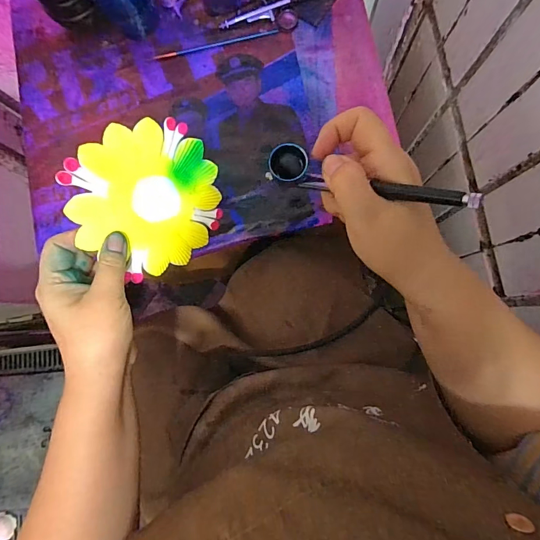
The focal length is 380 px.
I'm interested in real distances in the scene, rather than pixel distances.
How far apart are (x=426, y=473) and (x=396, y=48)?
0.603m

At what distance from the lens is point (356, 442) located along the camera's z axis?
24.3 cm

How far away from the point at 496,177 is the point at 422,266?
242 mm

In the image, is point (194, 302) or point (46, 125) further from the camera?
point (194, 302)

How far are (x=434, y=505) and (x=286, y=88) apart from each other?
0.427 m

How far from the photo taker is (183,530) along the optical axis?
236 mm

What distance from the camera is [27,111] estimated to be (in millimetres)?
468

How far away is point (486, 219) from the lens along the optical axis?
17.29 inches

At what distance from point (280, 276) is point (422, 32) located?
38.1cm

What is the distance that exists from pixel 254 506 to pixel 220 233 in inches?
11.23

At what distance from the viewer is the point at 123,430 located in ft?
0.961

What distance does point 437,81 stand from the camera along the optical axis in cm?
49.6

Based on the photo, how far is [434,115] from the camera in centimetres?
51.9

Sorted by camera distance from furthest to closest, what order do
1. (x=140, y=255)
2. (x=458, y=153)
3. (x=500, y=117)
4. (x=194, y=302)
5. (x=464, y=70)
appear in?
(x=194, y=302)
(x=458, y=153)
(x=464, y=70)
(x=500, y=117)
(x=140, y=255)

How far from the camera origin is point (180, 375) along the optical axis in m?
0.539

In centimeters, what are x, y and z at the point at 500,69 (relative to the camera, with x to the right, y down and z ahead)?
(22.4, -19.5, 36.7)

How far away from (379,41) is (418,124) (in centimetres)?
16.9

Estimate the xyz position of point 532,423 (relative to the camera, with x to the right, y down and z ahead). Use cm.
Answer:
(18.1, 10.6, 26.1)

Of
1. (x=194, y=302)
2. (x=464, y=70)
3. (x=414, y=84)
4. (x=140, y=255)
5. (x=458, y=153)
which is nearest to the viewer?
(x=140, y=255)

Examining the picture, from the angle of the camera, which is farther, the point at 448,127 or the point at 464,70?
the point at 448,127

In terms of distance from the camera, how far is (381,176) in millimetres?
229

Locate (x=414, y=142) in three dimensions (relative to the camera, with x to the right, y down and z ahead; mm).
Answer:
(231, -205, 605)

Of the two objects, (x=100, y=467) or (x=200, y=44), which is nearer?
(x=100, y=467)
